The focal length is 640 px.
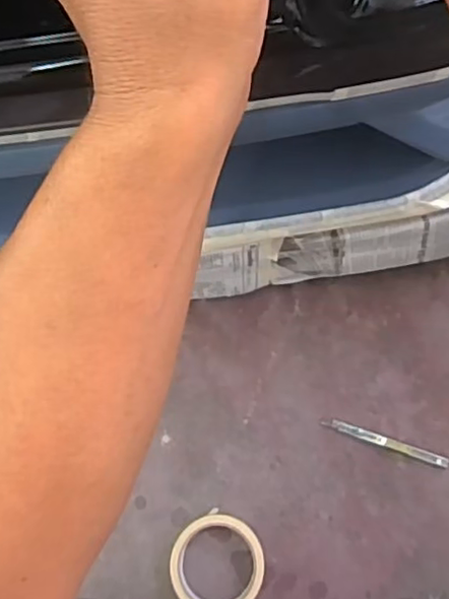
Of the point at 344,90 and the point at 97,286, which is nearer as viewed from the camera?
the point at 97,286

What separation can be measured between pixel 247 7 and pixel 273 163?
0.401 metres

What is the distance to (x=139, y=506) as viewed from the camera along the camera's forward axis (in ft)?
2.352

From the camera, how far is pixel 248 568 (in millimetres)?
693

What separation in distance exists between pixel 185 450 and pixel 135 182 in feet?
1.928

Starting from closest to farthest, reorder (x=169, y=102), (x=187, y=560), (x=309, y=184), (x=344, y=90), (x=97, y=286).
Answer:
(x=169, y=102) → (x=97, y=286) → (x=344, y=90) → (x=309, y=184) → (x=187, y=560)

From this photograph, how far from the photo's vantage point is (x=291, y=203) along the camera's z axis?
1.859 feet

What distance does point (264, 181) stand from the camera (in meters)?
0.557

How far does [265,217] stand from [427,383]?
0.302 meters

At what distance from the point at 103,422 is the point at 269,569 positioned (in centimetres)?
54.8

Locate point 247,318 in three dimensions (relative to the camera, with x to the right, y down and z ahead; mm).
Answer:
(29, 20, 762)

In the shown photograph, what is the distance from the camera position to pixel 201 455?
72.6 cm

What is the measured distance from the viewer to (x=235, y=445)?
0.725 m

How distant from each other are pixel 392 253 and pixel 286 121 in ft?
0.981

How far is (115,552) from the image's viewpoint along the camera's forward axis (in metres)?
0.723

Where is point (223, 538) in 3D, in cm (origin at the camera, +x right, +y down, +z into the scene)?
(0.2, 25.4, 70.8)

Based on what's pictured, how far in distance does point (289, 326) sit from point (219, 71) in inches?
23.83

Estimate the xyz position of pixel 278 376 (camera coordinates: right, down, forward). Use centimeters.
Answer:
(6.5, 8.6, 74.3)

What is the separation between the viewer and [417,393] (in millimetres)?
729

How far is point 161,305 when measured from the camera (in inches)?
8.14

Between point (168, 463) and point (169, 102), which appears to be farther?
point (168, 463)

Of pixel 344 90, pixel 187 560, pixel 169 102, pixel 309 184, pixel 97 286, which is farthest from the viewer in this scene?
pixel 187 560

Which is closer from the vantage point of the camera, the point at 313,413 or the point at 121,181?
the point at 121,181
